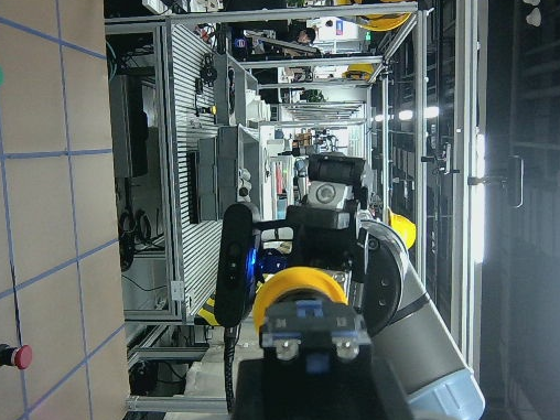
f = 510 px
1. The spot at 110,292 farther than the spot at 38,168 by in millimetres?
About 331 mm
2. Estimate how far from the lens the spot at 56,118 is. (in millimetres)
About 1072 mm
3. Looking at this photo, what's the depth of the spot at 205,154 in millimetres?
About 2222 mm
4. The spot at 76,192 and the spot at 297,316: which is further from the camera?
The spot at 76,192
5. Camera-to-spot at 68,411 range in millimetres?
About 1112 mm
